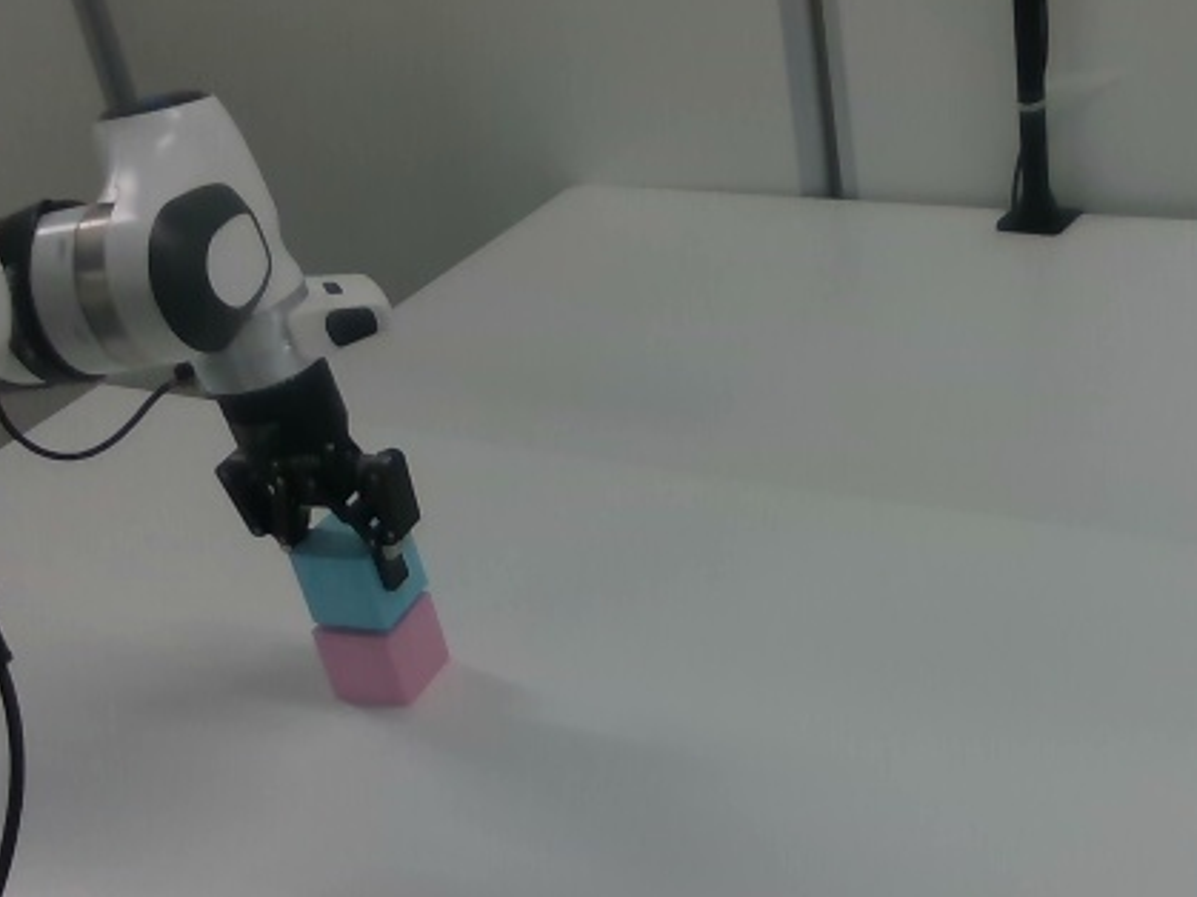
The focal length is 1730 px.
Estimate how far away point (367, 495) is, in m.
1.190
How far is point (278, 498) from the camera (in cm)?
118.6
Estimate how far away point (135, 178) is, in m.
0.993
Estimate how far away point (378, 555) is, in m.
1.195
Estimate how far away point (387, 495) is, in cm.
115.5
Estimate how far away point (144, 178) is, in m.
0.992
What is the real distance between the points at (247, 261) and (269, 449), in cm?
15.5
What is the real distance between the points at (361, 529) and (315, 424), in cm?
8.5
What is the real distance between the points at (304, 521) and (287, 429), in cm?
11.8
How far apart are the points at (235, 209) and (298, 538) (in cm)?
28.3
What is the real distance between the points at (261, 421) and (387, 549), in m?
0.128
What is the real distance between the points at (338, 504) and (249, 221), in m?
0.215
